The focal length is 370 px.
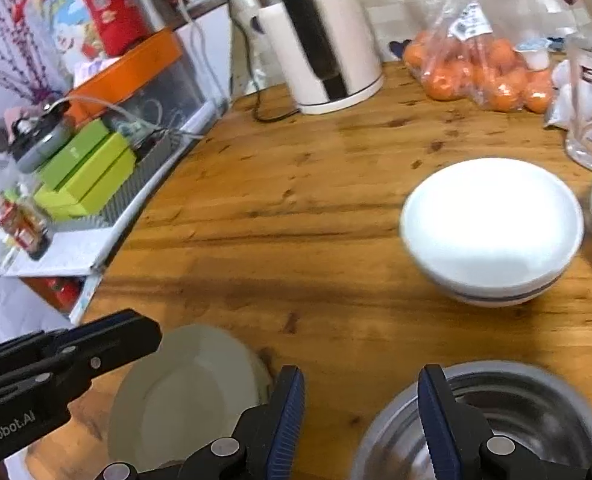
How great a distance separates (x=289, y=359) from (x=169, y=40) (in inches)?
28.64

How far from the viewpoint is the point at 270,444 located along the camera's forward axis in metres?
0.078

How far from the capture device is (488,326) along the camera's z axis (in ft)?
0.695

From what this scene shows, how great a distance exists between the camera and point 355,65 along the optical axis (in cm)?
46.9

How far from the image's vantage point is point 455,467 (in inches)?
2.50

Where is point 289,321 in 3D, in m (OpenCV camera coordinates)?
(-0.006, 0.063, 0.286)

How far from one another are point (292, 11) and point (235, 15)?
277 mm

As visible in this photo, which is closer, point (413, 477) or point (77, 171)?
point (413, 477)

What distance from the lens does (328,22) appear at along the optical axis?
420 millimetres

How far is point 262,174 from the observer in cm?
46.1

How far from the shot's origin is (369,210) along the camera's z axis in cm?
33.4

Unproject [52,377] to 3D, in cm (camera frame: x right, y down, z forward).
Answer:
(-9.3, 4.7, 10.9)

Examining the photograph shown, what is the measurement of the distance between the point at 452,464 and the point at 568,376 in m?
0.162

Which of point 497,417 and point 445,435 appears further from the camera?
point 497,417

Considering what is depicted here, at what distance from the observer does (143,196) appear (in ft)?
2.067

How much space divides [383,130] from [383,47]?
0.803 ft

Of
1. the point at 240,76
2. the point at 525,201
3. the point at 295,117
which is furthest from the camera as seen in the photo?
the point at 240,76

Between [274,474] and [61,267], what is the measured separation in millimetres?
685

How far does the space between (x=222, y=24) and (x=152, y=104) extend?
21.9 centimetres

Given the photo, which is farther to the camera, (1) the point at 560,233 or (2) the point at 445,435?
(1) the point at 560,233

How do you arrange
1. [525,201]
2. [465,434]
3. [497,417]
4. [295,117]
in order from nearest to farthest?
[465,434], [497,417], [525,201], [295,117]

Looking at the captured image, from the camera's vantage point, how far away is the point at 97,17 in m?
0.570

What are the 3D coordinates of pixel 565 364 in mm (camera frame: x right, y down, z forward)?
(161, 73, 170)
